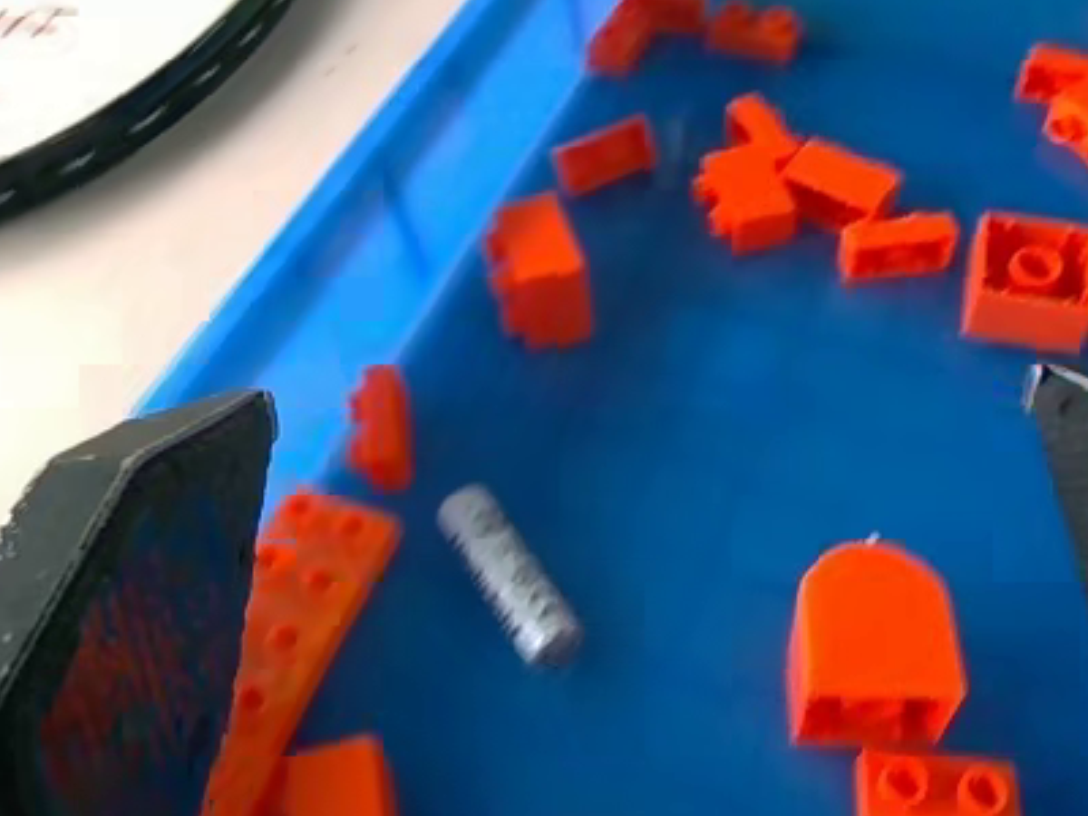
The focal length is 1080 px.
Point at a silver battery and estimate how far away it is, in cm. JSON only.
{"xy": [531, 607], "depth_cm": 23.3}
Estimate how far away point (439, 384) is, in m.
0.29
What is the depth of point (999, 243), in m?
0.28
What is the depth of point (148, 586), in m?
0.07
